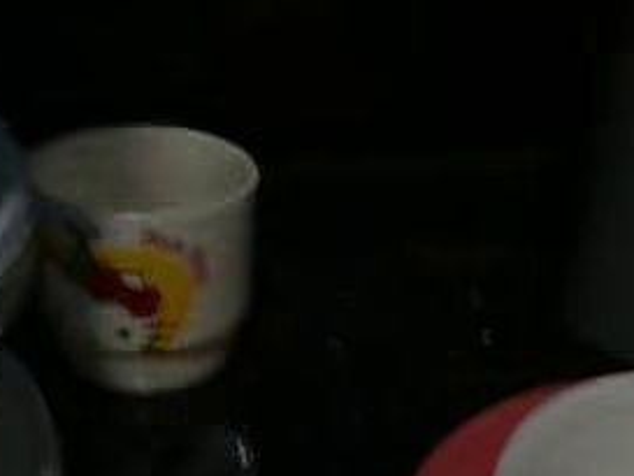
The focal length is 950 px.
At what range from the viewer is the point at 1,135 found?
11.90 inches

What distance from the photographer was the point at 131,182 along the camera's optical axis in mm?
406

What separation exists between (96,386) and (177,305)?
0.170 ft

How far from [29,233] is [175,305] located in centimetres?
10.1

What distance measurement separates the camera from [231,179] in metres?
0.400

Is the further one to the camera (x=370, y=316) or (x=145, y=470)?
(x=370, y=316)

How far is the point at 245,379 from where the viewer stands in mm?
404

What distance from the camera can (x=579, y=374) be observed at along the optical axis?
41.4cm

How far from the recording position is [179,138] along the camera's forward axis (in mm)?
410

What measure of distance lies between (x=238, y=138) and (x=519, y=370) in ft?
0.572

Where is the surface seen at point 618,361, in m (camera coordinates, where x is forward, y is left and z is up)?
(0.422, -0.140, -0.057)

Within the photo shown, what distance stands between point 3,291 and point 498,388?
222 mm

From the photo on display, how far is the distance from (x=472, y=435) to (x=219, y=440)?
0.758ft

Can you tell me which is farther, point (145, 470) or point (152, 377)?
point (152, 377)

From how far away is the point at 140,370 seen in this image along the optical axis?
0.380 meters

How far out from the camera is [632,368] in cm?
41.9

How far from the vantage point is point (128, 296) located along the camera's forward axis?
36.2 centimetres

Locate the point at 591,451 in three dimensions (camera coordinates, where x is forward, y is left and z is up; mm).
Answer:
(307, -93, -72)

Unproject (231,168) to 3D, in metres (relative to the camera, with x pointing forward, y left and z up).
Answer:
(0.401, 0.034, 0.028)

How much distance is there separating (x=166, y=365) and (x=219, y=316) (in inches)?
1.10
